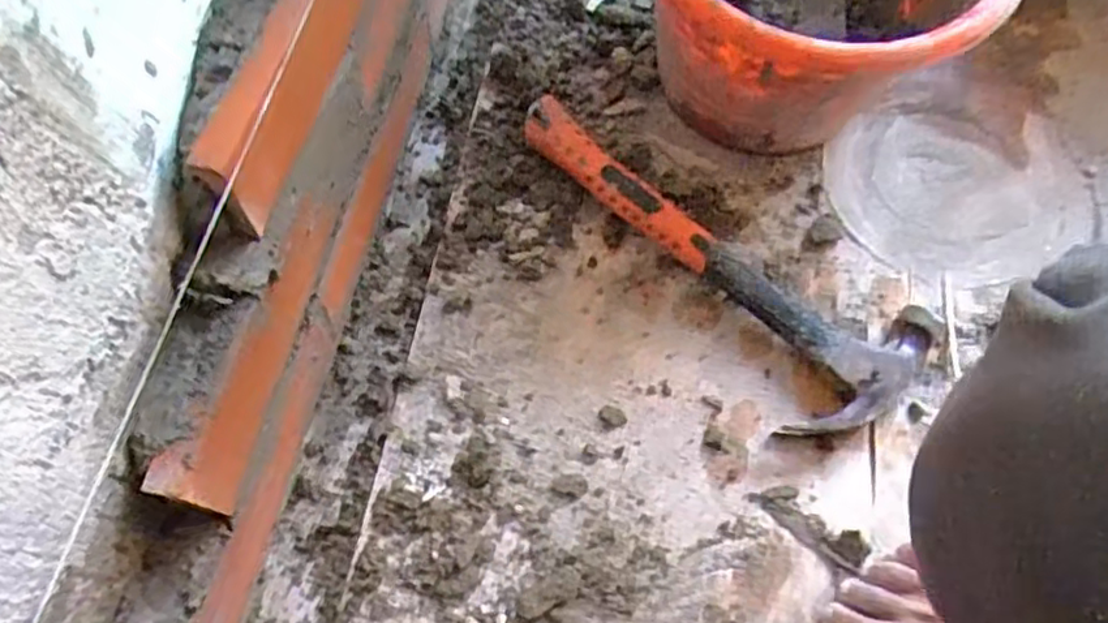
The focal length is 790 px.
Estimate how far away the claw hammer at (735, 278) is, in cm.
54.3
